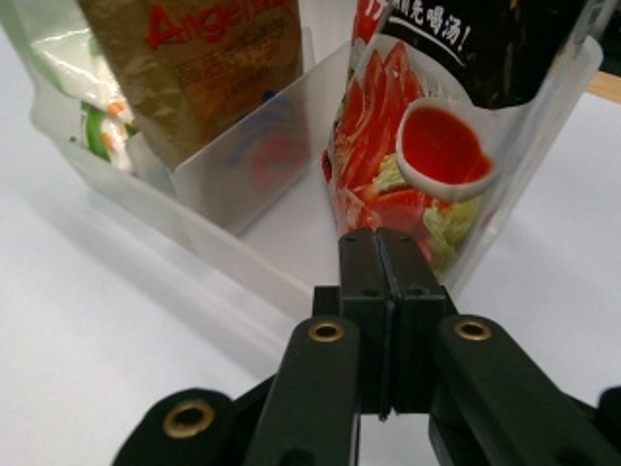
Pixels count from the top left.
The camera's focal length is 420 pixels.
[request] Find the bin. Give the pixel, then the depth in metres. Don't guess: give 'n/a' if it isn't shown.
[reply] x=249, y=263, 0.160 metres
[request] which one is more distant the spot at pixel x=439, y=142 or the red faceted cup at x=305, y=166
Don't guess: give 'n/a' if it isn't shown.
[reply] n/a
